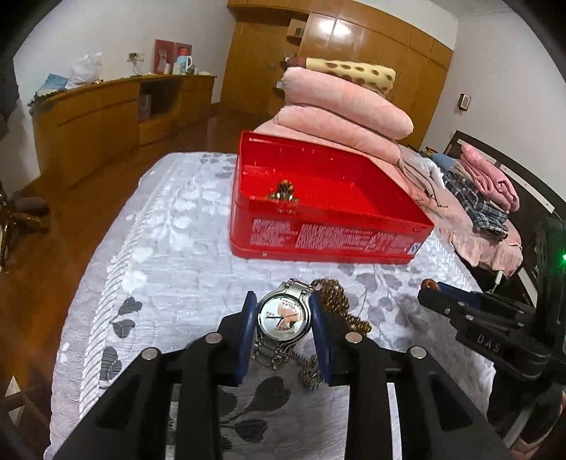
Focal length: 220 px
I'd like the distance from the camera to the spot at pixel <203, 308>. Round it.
16 cm
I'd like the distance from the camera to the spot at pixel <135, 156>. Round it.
129 cm
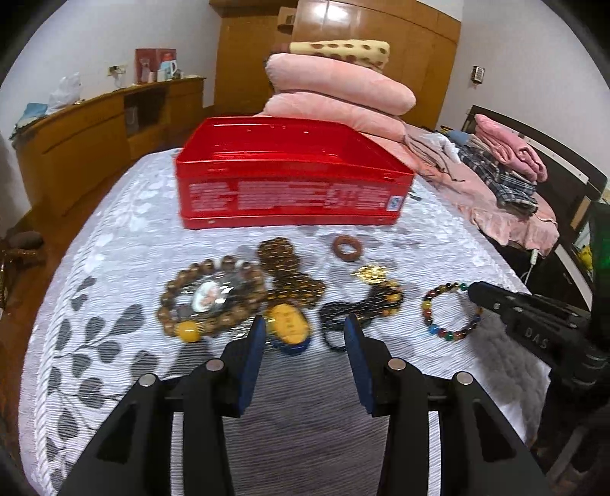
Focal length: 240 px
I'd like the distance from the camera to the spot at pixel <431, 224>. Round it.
28 cm
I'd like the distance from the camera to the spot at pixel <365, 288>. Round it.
18 cm
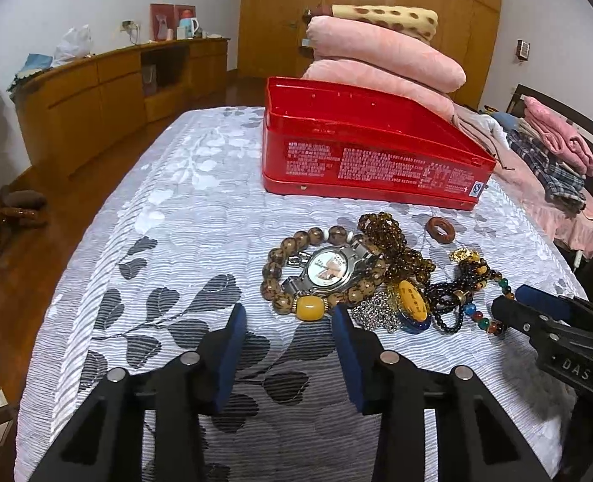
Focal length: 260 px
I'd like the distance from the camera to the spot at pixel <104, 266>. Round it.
13 cm
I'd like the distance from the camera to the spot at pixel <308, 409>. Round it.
10 cm
